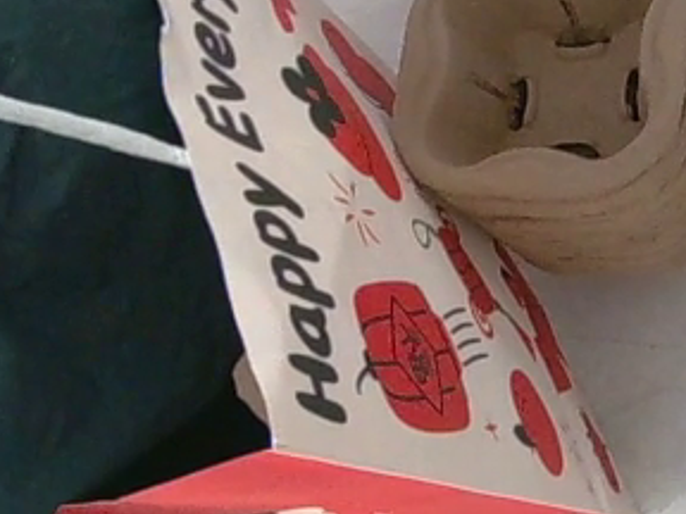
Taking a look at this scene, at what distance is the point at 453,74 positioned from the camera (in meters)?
0.341

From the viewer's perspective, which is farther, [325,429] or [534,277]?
[534,277]

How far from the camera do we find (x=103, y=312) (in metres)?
0.214

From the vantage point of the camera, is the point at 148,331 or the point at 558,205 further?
the point at 558,205

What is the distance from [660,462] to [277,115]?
238 mm

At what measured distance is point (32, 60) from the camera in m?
0.235

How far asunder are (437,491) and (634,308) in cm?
20.9

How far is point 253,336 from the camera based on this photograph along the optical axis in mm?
186

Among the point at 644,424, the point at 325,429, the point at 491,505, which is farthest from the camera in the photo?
the point at 644,424

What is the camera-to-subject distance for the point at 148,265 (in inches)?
8.67

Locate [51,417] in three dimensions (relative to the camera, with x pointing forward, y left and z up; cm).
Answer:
(20.2, 6.0, -3.4)

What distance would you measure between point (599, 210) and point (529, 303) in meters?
0.095

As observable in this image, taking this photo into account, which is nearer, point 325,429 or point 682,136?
point 325,429

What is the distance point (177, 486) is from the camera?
0.619 ft

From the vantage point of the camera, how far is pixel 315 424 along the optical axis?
187 millimetres

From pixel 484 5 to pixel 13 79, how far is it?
0.185m

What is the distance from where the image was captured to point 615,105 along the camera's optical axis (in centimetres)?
33.8

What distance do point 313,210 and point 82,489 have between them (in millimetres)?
85

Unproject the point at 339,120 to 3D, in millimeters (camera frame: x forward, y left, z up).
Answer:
(285, 0, 41)

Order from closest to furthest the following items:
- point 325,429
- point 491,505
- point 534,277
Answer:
1. point 325,429
2. point 491,505
3. point 534,277

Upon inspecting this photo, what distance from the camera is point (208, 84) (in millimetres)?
237

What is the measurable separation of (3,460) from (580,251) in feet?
0.741

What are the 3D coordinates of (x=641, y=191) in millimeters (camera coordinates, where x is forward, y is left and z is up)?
(296, -97, 21)
